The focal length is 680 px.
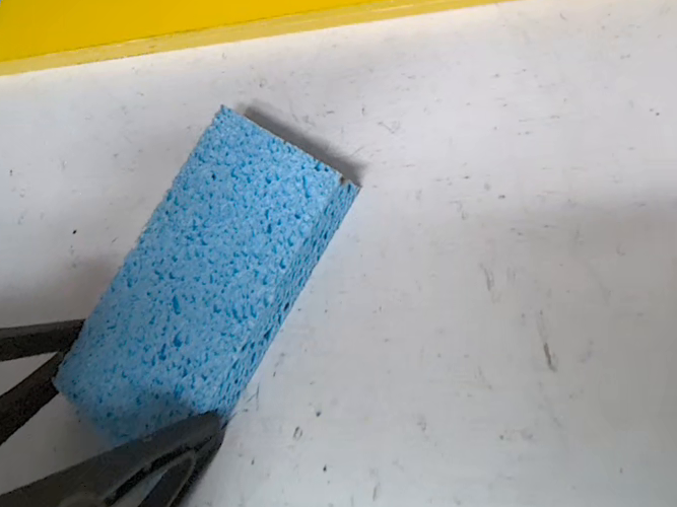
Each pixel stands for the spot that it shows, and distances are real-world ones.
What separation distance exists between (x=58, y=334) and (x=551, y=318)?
0.191m

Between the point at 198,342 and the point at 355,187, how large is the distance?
0.255ft

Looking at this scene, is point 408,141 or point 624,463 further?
point 408,141

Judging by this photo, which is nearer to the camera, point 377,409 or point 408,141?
point 377,409

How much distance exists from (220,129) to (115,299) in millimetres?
75

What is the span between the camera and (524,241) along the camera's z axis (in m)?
0.224

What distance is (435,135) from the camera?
25.4 cm

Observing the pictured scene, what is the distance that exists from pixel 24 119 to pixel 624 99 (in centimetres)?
31.6

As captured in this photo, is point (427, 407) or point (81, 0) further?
point (81, 0)

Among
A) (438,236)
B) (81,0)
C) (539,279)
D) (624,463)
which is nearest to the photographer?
(624,463)

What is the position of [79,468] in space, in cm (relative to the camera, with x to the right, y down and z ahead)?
(-7.1, 5.5, 22.3)

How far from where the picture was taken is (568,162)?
222mm

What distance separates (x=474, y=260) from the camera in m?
0.232

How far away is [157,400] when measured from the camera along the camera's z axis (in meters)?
0.271

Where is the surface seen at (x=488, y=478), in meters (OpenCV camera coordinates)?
(0.047, 0.061, 0.212)

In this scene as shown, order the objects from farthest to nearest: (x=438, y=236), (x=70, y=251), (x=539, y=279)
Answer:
(x=70, y=251), (x=438, y=236), (x=539, y=279)

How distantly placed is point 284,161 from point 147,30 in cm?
12.3

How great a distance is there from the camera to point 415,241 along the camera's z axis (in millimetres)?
246

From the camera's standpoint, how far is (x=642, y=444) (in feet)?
0.625

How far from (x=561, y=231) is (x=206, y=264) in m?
0.136

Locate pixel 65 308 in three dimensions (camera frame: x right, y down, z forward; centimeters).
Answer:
(-11.5, 1.9, 33.0)

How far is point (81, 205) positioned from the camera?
34.6 cm

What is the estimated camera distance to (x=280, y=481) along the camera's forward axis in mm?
249
